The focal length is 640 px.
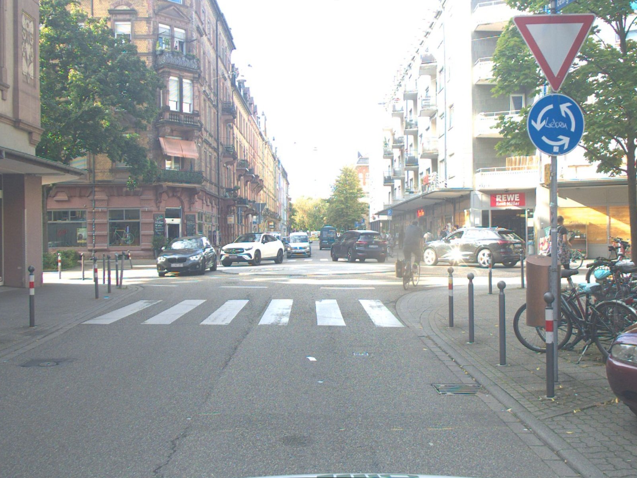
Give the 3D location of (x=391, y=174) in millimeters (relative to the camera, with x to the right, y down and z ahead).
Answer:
(7701, -6504, 67984)

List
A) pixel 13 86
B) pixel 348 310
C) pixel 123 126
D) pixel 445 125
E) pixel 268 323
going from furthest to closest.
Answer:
1. pixel 445 125
2. pixel 123 126
3. pixel 13 86
4. pixel 348 310
5. pixel 268 323

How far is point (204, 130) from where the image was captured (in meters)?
45.4

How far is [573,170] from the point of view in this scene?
31.7 m

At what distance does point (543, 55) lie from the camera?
6305 millimetres

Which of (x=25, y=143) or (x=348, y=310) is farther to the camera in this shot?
(x=25, y=143)

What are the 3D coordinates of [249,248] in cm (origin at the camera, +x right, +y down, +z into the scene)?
(-346, 44, 3235)

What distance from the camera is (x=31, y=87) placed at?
17785 mm

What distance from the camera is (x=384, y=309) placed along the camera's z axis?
13063mm

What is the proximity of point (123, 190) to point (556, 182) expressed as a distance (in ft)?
82.7

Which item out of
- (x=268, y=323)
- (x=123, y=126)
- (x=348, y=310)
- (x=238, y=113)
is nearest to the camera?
(x=268, y=323)

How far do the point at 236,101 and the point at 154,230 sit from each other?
93.5ft

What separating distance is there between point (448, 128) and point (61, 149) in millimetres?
21629

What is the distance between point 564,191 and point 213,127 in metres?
27.8

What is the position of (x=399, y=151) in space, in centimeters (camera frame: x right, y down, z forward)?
(755, -781, 5972)

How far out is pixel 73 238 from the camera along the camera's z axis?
40.1 m

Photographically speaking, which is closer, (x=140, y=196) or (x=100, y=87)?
(x=100, y=87)

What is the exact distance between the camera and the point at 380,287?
1802 cm

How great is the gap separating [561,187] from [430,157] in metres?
14.4

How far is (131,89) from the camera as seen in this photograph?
3393 cm

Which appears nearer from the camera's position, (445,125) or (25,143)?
(25,143)

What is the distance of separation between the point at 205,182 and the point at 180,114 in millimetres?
4324

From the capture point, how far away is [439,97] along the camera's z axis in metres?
41.5
